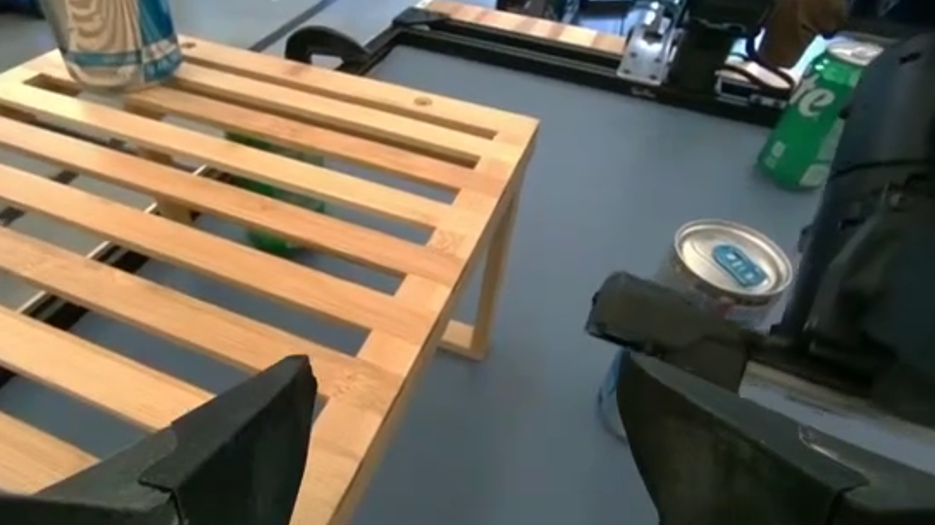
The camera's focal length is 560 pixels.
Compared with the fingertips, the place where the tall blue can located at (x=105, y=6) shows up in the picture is higher.
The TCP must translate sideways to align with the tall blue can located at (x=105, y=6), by 14.5 cm left.
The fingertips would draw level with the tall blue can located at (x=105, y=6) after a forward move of 17.0 cm.
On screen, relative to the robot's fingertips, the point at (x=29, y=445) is lower.
